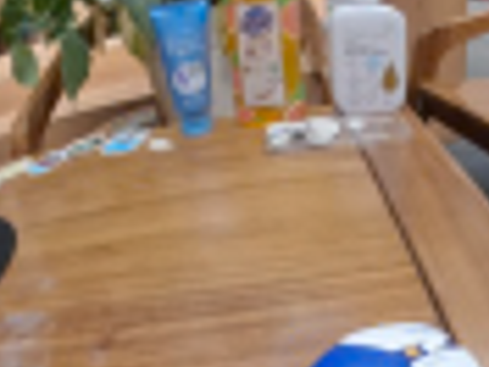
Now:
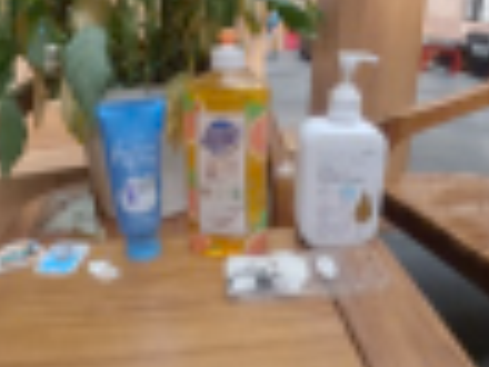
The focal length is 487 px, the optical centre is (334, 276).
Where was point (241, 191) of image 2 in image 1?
[278, 67]
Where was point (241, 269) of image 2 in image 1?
[279, 130]
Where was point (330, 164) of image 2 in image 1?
[355, 39]
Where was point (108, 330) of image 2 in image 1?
[162, 182]
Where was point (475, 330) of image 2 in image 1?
out of view
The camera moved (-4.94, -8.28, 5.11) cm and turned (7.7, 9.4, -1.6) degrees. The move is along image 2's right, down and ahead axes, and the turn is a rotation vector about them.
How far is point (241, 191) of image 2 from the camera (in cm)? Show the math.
In image 1: (278, 67)
Lens distortion: too large to triangulate
Depth ≈ 45.3 cm
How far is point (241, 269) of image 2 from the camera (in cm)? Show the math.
In image 1: (279, 130)
Lens distortion: too large to triangulate
Depth ≈ 44.6 cm
